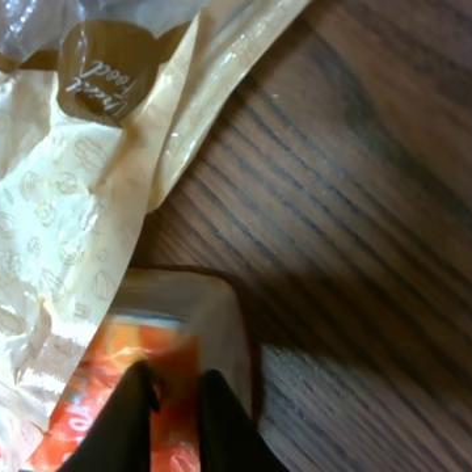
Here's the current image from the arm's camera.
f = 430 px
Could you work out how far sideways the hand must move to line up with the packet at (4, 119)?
0.033m left

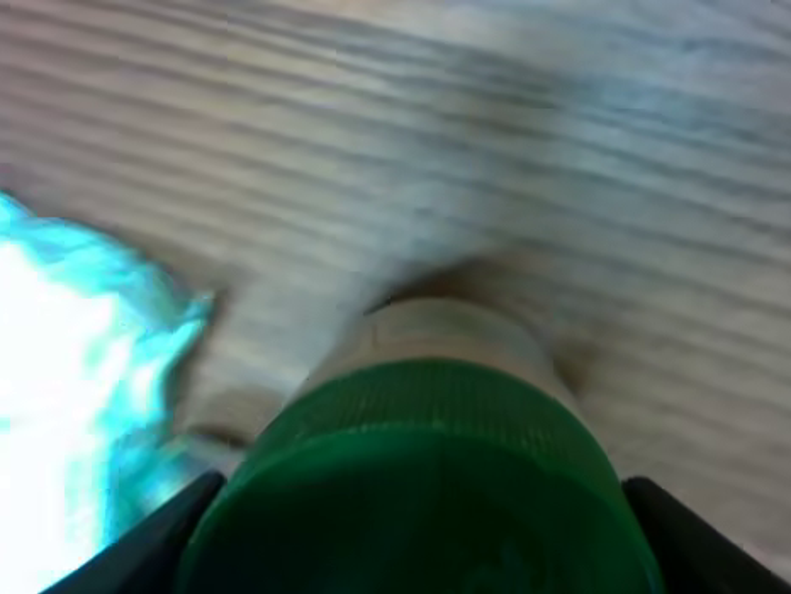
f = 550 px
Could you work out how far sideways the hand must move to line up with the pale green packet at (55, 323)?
0.102m left

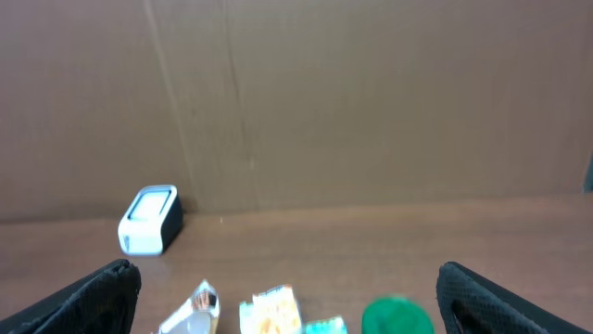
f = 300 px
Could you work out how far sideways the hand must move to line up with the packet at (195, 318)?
0.112m left

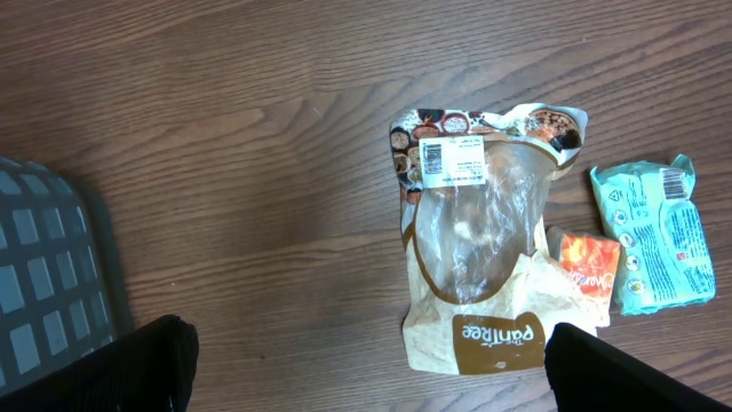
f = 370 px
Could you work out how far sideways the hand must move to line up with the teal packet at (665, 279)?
0.235m right

